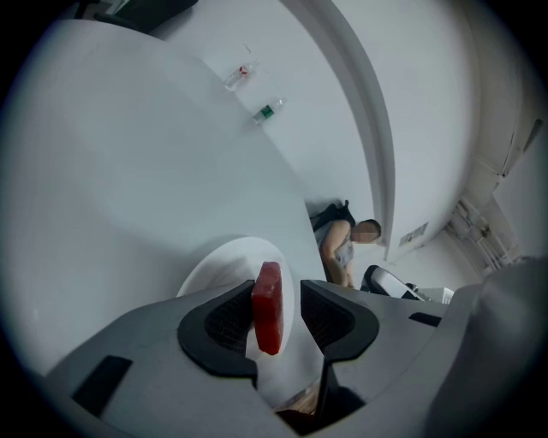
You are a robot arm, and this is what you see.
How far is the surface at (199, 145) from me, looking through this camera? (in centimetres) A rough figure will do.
16
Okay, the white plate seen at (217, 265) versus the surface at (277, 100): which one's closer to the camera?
white plate seen at (217, 265)
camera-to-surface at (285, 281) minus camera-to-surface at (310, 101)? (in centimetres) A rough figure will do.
-43
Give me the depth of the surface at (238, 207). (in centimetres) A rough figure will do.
18
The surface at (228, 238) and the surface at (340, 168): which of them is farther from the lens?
surface at (340, 168)
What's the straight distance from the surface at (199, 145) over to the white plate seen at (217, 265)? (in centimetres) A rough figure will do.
17
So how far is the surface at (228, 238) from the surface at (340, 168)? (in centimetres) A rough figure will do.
106
